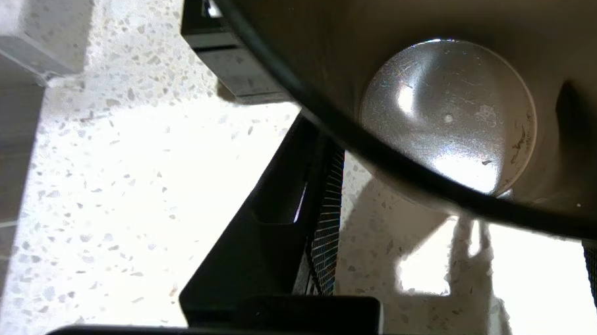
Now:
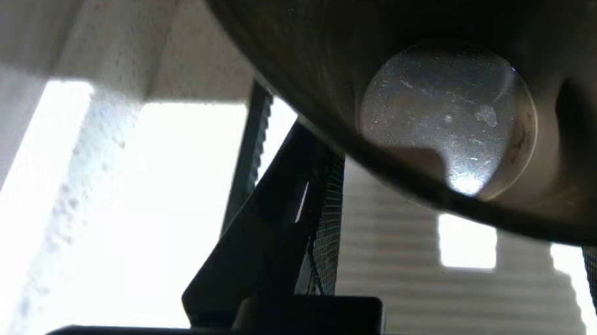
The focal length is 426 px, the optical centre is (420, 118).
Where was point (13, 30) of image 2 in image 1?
out of view
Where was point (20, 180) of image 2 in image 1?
out of view
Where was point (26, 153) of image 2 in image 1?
out of view
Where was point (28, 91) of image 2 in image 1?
out of view
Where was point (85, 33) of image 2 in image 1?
out of view
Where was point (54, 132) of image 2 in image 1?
out of view
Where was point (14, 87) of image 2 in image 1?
out of view
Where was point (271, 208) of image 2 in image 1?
on the gripper
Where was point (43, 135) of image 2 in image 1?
out of view
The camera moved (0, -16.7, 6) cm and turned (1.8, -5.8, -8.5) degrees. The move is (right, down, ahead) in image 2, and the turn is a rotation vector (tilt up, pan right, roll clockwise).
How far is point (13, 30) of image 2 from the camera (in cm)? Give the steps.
Match in image 1: out of view, so can't triangulate
Depth ≈ 17.7 cm
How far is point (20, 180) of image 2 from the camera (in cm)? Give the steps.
Match in image 1: out of view, so can't triangulate
Depth ≈ 17.4 cm
